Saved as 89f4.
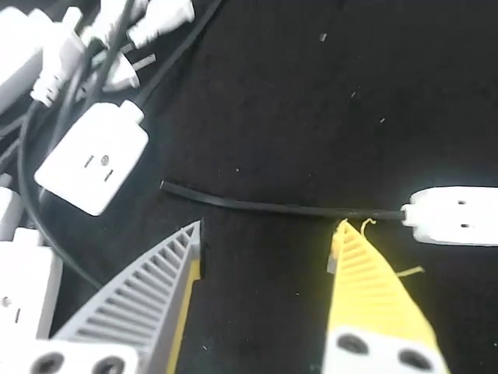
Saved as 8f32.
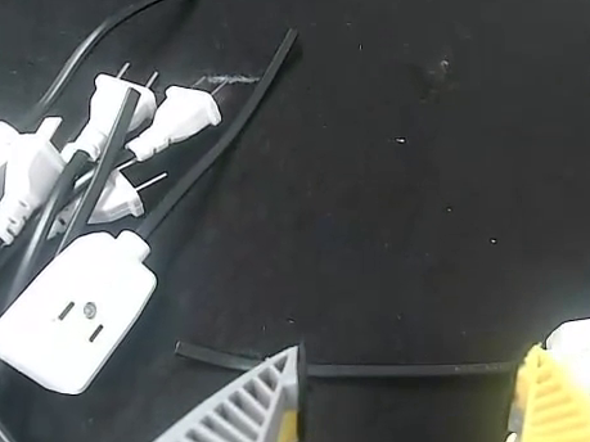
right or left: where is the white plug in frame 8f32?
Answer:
left
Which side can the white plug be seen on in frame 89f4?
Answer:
left
